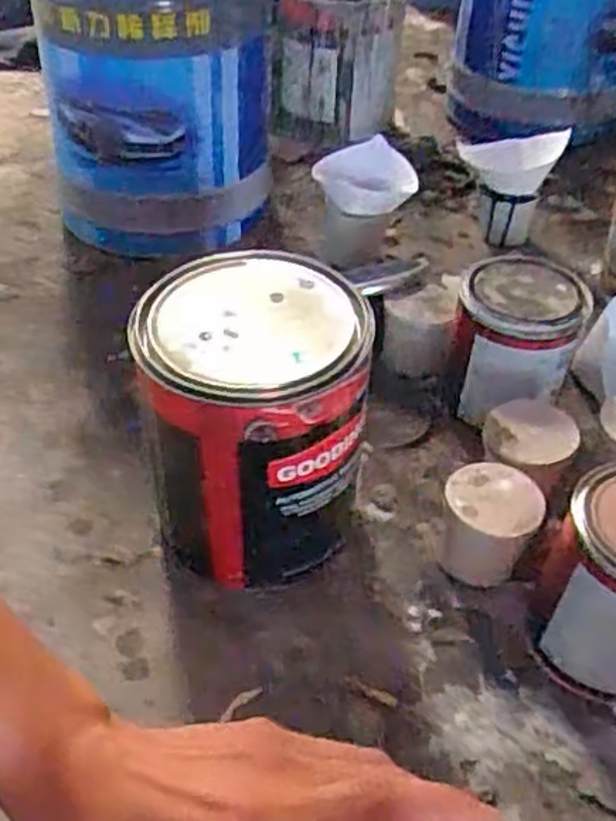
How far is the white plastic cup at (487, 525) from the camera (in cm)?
66.2
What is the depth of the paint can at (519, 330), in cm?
76.9
